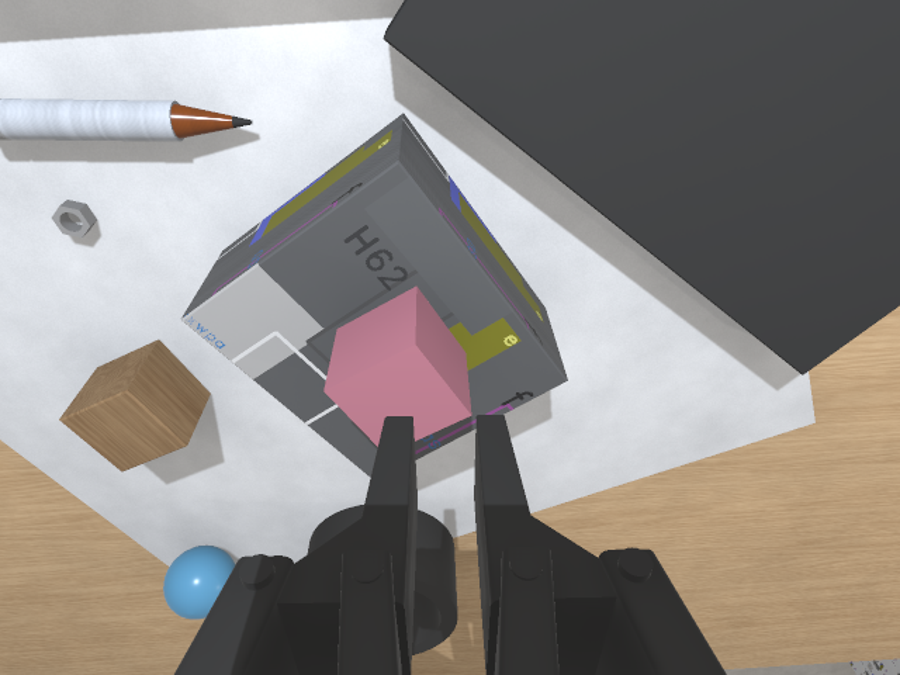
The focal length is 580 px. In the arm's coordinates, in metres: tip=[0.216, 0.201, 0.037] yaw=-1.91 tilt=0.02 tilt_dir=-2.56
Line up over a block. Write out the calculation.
Block: pixel (400, 369)
Going straight down, the gripper lands at: (436, 238)
Offset right in the image ≈ -0.013 m
Offset up in the image ≈ -0.028 m
Image right, in the arm's axes = (cos(yaw), sin(yaw)) = (cos(-1.91), sin(-1.91)) = (-0.333, -0.943)
Image up, in the arm's axes = (-sin(yaw), cos(yaw)) = (0.943, -0.333)
Move = offset right × image right + offset up × image up = -0.013 × (-0.333, -0.943) + (-0.028) × (0.943, -0.333) = (-0.022, 0.022) m
Target = tip + move = (0.216, 0.201) + (-0.022, 0.022) = (0.194, 0.223) m
Distance to move = √((-0.022)² + 0.022²) = 0.031 m
Already lined up (within 0.02 m)? 0.031 ≥ 0.02, so no
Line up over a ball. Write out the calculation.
Ball: pixel (197, 581)
Going straight down, the gripper lands at: (436, 238)
Offset right in the image ≈ -0.146 m
Offset up in the image ≈ -0.232 m
Image right, in the arm's axes = (cos(yaw), sin(yaw)) = (cos(-1.91), sin(-1.91)) = (-0.333, -0.943)
Image up, in the arm's axes = (-sin(yaw), cos(yaw)) = (0.943, -0.333)
Move = offset right × image right + offset up × image up = -0.146 × (-0.333, -0.943) + (-0.232) × (0.943, -0.333) = (-0.170, 0.215) m
Target = tip + move = (0.216, 0.201) + (-0.170, 0.215) = (0.046, 0.416) m
Distance to move = √((-0.170)² + 0.215²) = 0.274 m
Already lined up (within 0.02 m)? 0.274 ≥ 0.02, so no
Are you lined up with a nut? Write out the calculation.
Nut: pixel (69, 224)
Going straight down, the gripper lands at: (436, 238)
Offset right in the image ≈ -0.153 m
Offset up in the image ≈ -0.016 m, after correcting for the viewing angle (in raw pixels, the point is above the landing spot)
Image right, in the arm's axes = (cos(yaw), sin(yaw)) = (cos(-1.91), sin(-1.91)) = (-0.333, -0.943)
Image up, in the arm's axes = (-sin(yaw), cos(yaw)) = (0.943, -0.333)
Move = offset right × image right + offset up × image up = -0.153 × (-0.333, -0.943) + (-0.016) × (0.943, -0.333) = (0.036, 0.150) m
Target = tip + move = (0.216, 0.201) + (0.036, 0.150) = (0.252, 0.351) m
Distance to move = √(0.036² + 0.150²) = 0.154 m
Lined up (within 0.02 m)? 0.154 ≥ 0.02, so no
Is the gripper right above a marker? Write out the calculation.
Marker: pixel (108, 120)
Going straight down, the gripper lands at: (436, 238)
Offset right in the image ≈ -0.117 m
Offset up in the image ≈ 0.029 m
Image right, in the arm's axes = (cos(yaw), sin(yaw)) = (cos(-1.91), sin(-1.91)) = (-0.333, -0.943)
Image up, in the arm's axes = (-sin(yaw), cos(yaw)) = (0.943, -0.333)
Move = offset right × image right + offset up × image up = -0.117 × (-0.333, -0.943) + 0.029 × (0.943, -0.333) = (0.066, 0.101) m
Target = tip + move = (0.216, 0.201) + (0.066, 0.101) = (0.282, 0.302) m
Distance to move = √(0.066² + 0.101²) = 0.121 m
Lined up (within 0.02 m)? 0.121 ≥ 0.02, so no
